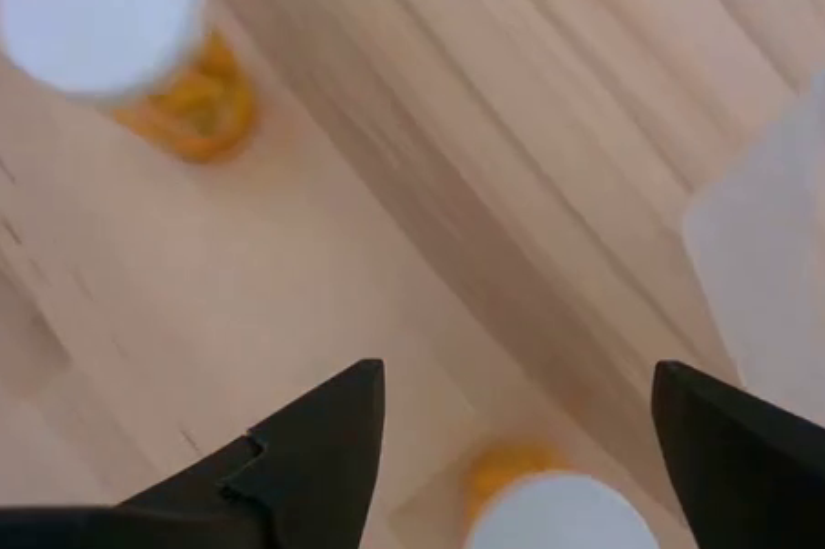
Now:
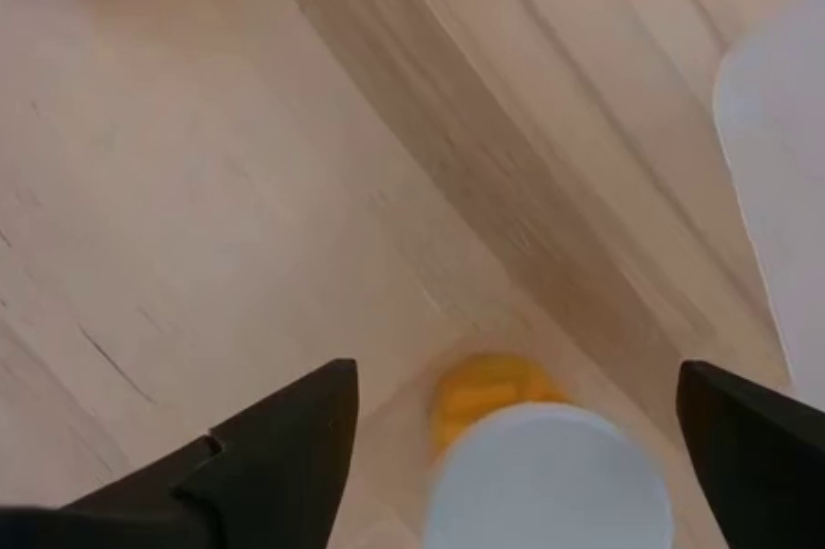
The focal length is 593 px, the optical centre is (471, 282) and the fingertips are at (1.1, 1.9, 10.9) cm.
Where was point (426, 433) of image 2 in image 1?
[459, 510]
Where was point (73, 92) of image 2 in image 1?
[185, 241]
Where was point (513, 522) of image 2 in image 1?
out of view
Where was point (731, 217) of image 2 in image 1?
[703, 319]
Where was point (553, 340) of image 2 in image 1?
[561, 424]
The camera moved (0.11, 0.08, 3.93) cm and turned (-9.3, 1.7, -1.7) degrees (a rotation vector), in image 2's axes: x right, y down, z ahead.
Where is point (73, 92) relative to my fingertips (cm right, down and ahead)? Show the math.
Match in image 1: (185, 241)
Lens distortion: small
With the camera's turn undone = (185, 241) rotated by (9.3, -1.7, 1.7) degrees = (158, 132)
Shift in x = 158 - 73 = 85 px
Pixels from centre = 158 - 471 = -313 px
Depth = (focal length · move right - pixels from centre · move ahead) / shift = (593 · 0.11 - (-313) · 3.93) / 85 = (65.23 - (-1230.09)) / 85 = 1295.32 / 85 = 15.2 cm
Right of the camera ≈ -10.3 cm
Down from the camera ≈ -5.0 cm
From the fingertips = (right, down, depth) - fingertips = (-10.3, -5.0, 15.2) - (1.1, 1.9, 10.9) = (-11.4, -6.9, 4.3) cm
Would closing now pinch that exact spot? no
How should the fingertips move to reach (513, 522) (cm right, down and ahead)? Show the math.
Match in image 1: out of view, so can't triangulate
Depth ≈ 10.1 cm
Right of the camera = (x - centre x) · depth / focal length = (513 - 471) · 10.1 / 593 = 0.7 cm
Down from the camera = (y - centre y) · depth / focal length = (522 - 282) · 10.1 / 593 = 4.1 cm
From the fingertips = (right, down, depth) - fingertips = (0.7, 4.1, 10.1) - (1.1, 1.9, 10.9) = (-0.4, 2.2, -0.8) cm
Would closing now pinch that exact spot? no
